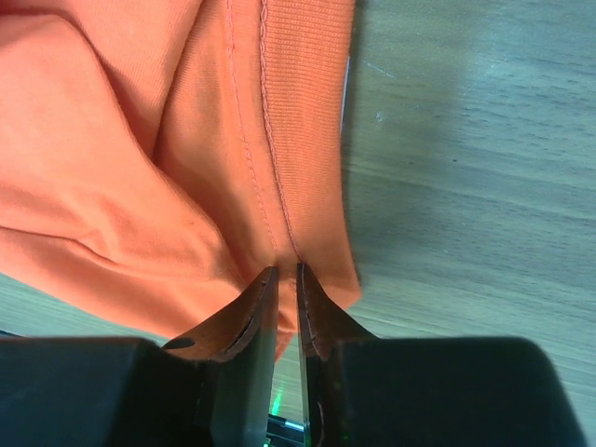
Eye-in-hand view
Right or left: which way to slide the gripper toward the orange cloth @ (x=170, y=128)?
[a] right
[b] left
b

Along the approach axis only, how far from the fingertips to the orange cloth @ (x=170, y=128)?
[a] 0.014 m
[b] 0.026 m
a

